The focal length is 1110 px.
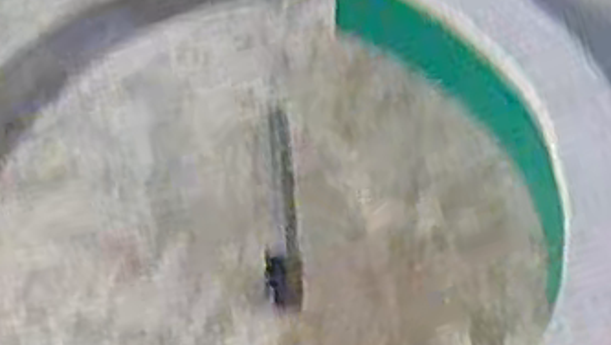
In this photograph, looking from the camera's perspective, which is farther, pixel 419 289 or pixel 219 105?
pixel 219 105

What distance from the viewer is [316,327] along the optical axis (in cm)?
61.5

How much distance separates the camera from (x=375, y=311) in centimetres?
62.2

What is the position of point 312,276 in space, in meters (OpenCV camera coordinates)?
(0.004, 0.060, 0.637)

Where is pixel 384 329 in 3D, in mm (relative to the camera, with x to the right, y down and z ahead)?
(44, 87, 614)

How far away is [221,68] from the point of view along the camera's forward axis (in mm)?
748

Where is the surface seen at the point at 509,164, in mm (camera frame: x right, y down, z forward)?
(125, -5, 684)

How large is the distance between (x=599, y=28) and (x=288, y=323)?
324 millimetres

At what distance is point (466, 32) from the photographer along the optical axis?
26.14 inches

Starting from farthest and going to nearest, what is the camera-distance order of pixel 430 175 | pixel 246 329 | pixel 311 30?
pixel 311 30 > pixel 430 175 > pixel 246 329

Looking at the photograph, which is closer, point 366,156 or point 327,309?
point 327,309

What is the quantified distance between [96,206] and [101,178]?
0.023 meters

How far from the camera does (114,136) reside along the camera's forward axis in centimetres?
71.3

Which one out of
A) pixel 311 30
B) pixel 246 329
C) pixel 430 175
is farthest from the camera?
pixel 311 30

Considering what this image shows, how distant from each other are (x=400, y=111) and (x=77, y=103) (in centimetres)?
21.3

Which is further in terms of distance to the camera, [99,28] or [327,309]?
[99,28]

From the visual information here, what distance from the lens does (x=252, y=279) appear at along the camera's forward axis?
0.635 metres

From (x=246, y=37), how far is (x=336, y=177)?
13.8 cm

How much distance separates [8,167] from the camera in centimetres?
70.3

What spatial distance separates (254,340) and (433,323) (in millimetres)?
100

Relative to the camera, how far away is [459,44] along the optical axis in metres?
0.686

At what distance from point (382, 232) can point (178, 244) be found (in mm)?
121

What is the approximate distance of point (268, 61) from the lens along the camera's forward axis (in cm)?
75.2
